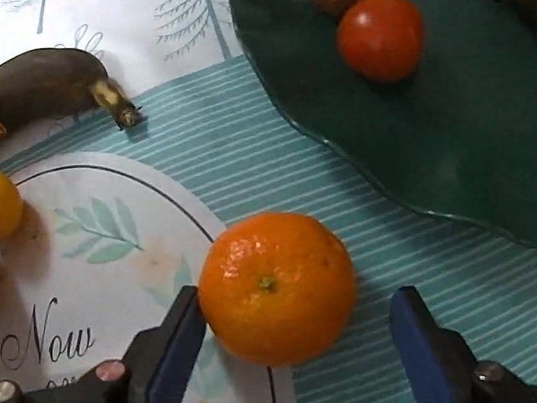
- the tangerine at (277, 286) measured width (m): 0.043
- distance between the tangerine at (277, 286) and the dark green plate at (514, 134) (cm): 10.8
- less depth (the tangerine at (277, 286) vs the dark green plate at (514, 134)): tangerine
